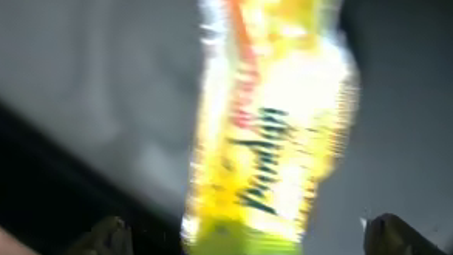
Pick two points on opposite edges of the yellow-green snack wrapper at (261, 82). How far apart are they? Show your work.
Actual size: about 6.0 cm
Opposite edges: (201, 84), (357, 79)
Size in pixels = sqrt((357 - 201)^2 + (84 - 79)^2) = 156 px
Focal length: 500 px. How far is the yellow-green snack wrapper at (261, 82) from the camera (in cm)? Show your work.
Depth = focal length * actual size / size in pixels = 500 * 6.0 / 156 = 19.2 cm
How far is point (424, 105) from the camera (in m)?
0.191
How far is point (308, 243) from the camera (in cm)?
20.4
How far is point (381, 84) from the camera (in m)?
0.192
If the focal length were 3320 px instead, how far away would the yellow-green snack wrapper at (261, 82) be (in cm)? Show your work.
Depth = focal length * actual size / size in pixels = 3320 * 6.0 / 156 = 127.7 cm
